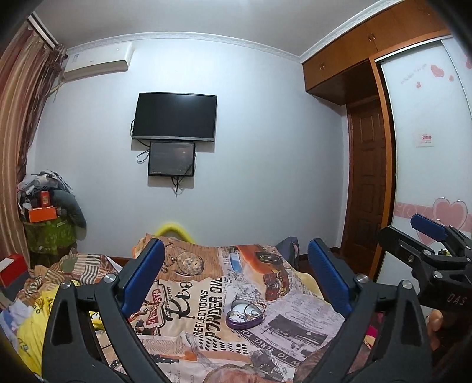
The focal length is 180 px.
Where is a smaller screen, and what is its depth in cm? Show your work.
Position in the image: (172, 159)
Opposite edges: (171, 178), (172, 141)
Apparent span = sqrt((172 - 171)^2 + (178 - 141)^2) = 37 px
Physical span: about 30.6 cm
Distance = focal length * physical span / apparent span = 180 * 30.6 / 37 = 148.9 cm
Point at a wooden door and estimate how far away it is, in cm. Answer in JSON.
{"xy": [369, 183], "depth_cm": 170.2}
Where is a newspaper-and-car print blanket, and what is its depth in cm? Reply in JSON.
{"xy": [206, 298], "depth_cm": 49.6}
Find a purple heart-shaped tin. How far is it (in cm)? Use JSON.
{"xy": [244, 314], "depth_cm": 42.0}
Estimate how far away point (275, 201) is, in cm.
182.0
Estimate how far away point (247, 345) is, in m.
0.317
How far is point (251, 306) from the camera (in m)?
0.457
